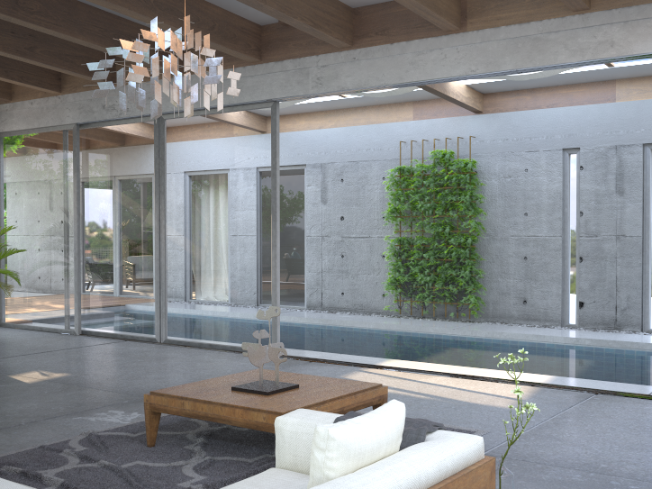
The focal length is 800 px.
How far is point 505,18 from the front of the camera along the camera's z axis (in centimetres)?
683

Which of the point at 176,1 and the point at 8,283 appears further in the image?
the point at 8,283

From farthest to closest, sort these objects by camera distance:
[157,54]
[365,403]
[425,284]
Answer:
1. [425,284]
2. [365,403]
3. [157,54]

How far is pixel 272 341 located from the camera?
8.67 metres

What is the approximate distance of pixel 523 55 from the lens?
6755 mm

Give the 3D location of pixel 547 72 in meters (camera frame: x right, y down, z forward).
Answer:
(2.77, -2.15, 9.88)

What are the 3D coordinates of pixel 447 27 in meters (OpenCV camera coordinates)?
(1.07, -1.92, 7.05)

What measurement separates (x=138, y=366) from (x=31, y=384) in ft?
3.76

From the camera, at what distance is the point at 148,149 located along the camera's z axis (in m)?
9.84

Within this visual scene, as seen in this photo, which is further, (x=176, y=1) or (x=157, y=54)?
(x=176, y=1)

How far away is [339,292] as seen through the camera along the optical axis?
13240 millimetres

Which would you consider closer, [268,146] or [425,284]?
[268,146]

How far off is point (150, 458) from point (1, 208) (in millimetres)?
7939

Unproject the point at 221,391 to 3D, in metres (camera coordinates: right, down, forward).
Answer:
(-0.64, 0.90, 4.94)

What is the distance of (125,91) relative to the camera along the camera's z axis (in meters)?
9.82

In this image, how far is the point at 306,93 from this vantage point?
8.17m

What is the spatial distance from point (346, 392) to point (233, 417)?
0.73 m

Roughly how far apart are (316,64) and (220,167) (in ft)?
5.84

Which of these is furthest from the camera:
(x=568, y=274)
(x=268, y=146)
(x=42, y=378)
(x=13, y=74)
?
(x=568, y=274)

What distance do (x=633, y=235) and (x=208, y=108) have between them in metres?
7.64

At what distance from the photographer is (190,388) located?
16.5 ft

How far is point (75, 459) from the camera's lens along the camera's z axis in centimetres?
471

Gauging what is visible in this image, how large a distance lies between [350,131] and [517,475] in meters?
9.34
